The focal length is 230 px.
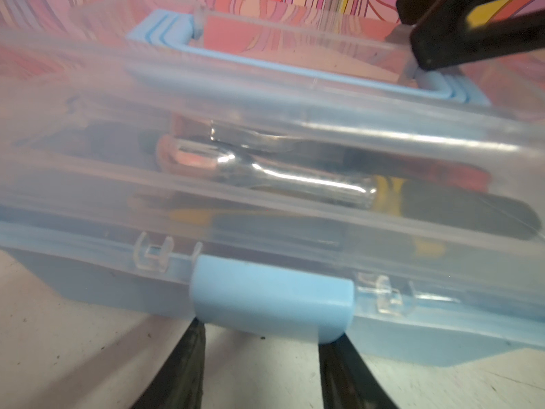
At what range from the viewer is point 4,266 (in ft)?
0.435

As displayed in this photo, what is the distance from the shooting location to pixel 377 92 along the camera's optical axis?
0.064 m

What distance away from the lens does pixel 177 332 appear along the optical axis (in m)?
0.128

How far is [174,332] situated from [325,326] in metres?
0.100

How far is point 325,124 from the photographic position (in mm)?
65

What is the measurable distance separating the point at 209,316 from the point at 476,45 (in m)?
0.119

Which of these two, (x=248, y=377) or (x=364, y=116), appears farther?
(x=248, y=377)

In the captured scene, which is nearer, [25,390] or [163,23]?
[163,23]

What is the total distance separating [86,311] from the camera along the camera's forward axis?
0.126m

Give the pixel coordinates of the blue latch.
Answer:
[271,297]

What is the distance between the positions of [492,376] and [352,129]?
0.175 meters

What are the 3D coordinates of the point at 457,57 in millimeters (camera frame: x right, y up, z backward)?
(64, 48, -82)

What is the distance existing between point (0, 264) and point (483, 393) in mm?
294

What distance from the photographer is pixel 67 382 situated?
106 millimetres

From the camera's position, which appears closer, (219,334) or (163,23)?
(163,23)

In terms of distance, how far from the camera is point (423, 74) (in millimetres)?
81

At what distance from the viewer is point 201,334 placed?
8.5 cm

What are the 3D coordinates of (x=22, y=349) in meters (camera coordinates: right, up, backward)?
(-0.128, -0.069, -0.110)
